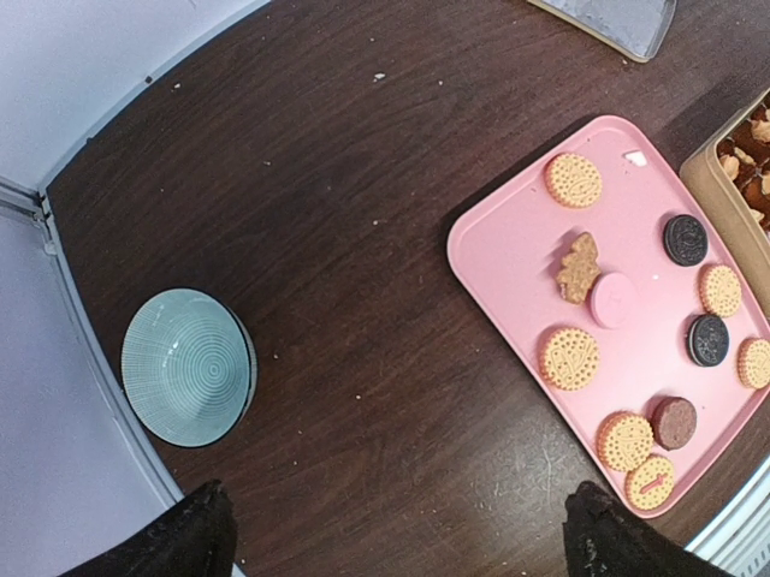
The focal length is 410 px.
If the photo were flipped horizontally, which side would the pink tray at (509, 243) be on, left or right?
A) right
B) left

B

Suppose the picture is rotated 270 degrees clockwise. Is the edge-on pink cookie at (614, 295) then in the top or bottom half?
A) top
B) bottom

A

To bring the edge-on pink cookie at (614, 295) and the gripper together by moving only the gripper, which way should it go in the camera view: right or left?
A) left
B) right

B

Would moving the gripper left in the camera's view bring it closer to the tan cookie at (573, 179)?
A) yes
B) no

B

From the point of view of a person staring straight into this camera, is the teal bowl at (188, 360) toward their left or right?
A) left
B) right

B

